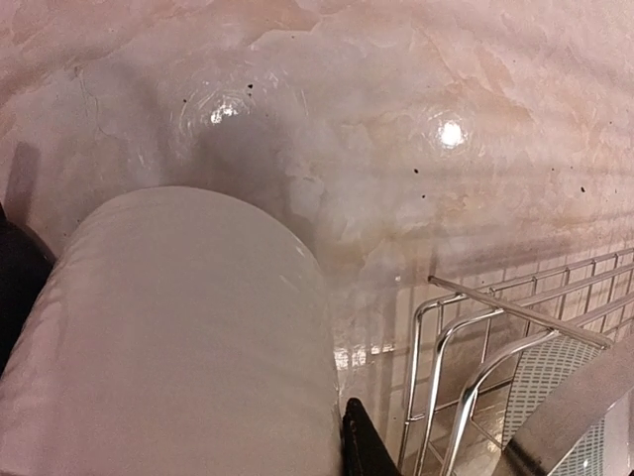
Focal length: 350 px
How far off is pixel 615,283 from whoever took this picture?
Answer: Maybe 9 inches.
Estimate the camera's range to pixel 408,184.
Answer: I'd say 6 inches.
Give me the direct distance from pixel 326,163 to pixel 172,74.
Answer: 3 inches
